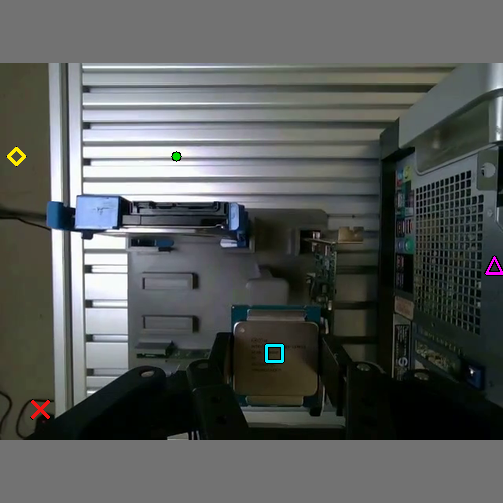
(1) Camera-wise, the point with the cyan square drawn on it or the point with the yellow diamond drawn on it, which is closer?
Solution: the point with the cyan square drawn on it
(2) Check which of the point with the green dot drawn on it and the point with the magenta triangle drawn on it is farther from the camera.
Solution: the point with the green dot drawn on it
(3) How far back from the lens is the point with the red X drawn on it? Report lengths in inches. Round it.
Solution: 48 inches
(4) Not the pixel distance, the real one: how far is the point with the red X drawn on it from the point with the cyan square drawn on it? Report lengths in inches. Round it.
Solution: 59 inches
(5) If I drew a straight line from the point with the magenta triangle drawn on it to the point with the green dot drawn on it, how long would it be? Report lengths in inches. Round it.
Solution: 12 inches
